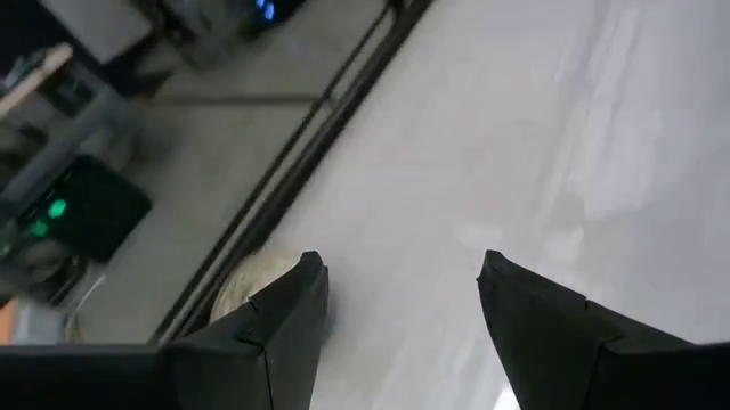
Aligning the TCP with the pale-lidded tin at (x=242, y=286) requires a shift to the left.
The approach depth from the fingertips to the pale-lidded tin at (x=242, y=286) is about 218 mm.
In the camera picture, the vertical way to aim at the pale-lidded tin at (x=242, y=286) is down.
